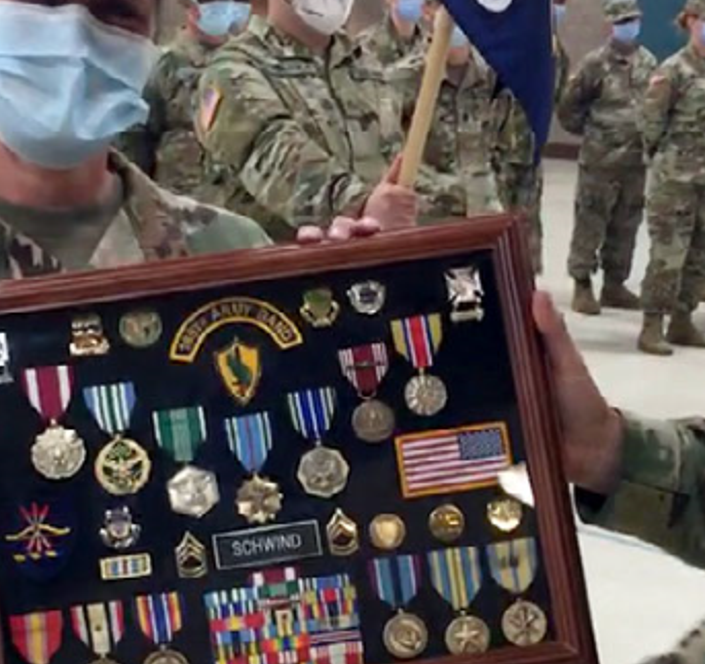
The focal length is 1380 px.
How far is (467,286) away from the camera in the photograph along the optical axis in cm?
130

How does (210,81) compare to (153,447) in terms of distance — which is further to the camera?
(210,81)

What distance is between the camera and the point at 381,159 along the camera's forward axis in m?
4.46

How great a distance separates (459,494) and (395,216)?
4.57 ft

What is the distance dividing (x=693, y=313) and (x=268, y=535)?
724 centimetres

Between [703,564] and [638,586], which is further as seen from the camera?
[638,586]

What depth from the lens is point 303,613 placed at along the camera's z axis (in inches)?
48.6

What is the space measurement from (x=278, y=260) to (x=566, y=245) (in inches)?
382

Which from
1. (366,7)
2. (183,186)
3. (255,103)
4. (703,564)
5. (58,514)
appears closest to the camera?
(58,514)

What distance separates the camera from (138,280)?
1.24 m

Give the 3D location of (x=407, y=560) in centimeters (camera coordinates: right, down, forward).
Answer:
(5, 21, 126)

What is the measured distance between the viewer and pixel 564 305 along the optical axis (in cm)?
866

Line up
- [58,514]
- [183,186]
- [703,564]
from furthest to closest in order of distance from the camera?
[183,186] > [703,564] > [58,514]

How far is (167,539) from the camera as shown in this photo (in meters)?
1.23

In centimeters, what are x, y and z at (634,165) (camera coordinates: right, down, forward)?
(169, -100, 837)

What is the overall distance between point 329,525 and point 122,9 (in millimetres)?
633

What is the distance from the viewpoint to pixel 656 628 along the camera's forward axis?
12.8 ft

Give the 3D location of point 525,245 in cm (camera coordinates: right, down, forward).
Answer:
(16, -8, 131)

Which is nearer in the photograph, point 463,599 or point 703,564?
point 463,599

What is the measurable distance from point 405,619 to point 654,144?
263 inches

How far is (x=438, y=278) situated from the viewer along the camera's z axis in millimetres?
1299

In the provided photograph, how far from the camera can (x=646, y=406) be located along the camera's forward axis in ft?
20.3

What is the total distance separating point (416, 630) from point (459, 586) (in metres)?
0.06
